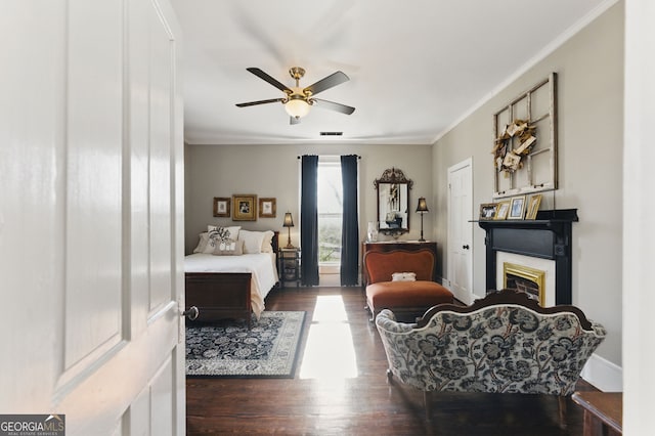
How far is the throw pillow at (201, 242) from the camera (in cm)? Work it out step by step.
Endpoints: (203, 231), (203, 253)
Actual span ≈ 37.1 cm
Span in the image = 253 - 231 = 22 px
Focal length ≈ 320 px
Depth = focal length · actual span / span in the image = 320 · 37.1 / 22 = 539.6 cm
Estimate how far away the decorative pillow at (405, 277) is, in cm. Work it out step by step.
Endpoints: (391, 277), (416, 276)
Actual span ≈ 32.9 cm
Span in the image = √((416 - 391)² + (277 - 276)²) = 25 px
Depth = focal length · actual span / span in the image = 320 · 32.9 / 25 = 421.1 cm
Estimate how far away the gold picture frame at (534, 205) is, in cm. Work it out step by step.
Endpoints: (536, 194), (530, 219)
Actual span ≈ 23.5 cm
Span in the image = √((536 - 530)² + (219 - 194)²) = 26 px
Depth = focal length · actual span / span in the image = 320 · 23.5 / 26 = 289.2 cm
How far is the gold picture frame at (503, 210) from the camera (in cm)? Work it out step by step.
Endpoints: (504, 200), (500, 219)
Actual span ≈ 21.0 cm
Span in the image = √((504 - 500)² + (219 - 200)²) = 19 px
Depth = focal length · actual span / span in the image = 320 · 21.0 / 19 = 353.7 cm
